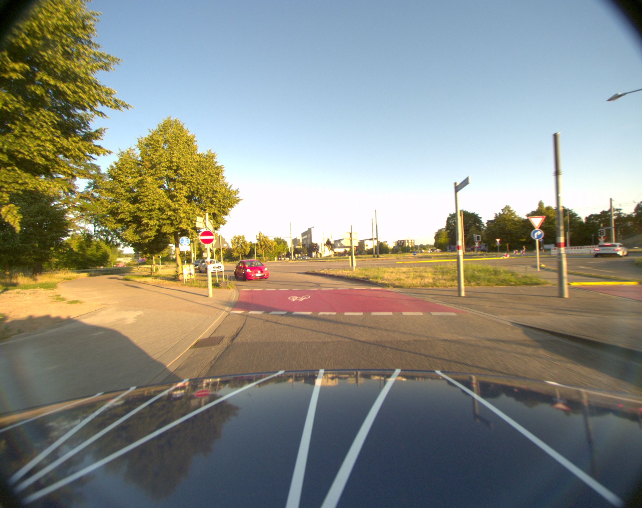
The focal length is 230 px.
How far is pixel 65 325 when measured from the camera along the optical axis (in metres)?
6.63

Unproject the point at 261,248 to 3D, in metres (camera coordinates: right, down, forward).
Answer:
(-20.95, -2.71, 77.55)

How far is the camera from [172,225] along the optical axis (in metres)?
16.6

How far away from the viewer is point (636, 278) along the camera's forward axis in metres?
10.0

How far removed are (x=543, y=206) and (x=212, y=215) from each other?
7451 cm

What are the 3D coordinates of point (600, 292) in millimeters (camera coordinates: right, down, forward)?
(9240, 1177, 7484)

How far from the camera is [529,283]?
28.9 feet

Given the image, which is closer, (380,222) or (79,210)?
(79,210)

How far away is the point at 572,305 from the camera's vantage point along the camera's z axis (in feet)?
19.5

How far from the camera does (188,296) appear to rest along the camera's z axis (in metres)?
10.6

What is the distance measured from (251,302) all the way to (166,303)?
3.61 meters

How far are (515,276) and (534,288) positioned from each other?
219 centimetres

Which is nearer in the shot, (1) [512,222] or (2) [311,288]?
(2) [311,288]

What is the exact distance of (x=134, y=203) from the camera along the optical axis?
15334 mm

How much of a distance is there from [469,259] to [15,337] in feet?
103

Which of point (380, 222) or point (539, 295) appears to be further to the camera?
point (380, 222)

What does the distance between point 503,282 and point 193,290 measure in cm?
1485

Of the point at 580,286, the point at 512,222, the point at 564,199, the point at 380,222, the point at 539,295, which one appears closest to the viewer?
the point at 564,199

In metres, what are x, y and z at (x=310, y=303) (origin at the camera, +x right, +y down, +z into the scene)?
(-0.41, 1.64, 7.93)

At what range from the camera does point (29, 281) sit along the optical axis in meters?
18.2

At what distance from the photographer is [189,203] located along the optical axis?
16.6 meters

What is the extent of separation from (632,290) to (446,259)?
21.1m

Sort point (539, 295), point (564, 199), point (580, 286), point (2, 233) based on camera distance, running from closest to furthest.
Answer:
1. point (564, 199)
2. point (539, 295)
3. point (580, 286)
4. point (2, 233)
